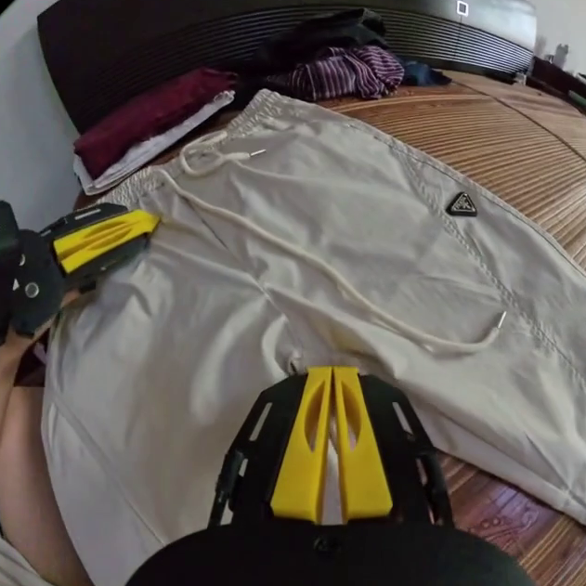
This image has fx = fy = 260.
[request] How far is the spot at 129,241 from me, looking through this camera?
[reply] 31.3 centimetres.
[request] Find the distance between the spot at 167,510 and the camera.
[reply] 17.5 centimetres.
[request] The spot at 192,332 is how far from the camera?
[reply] 25.5 centimetres.
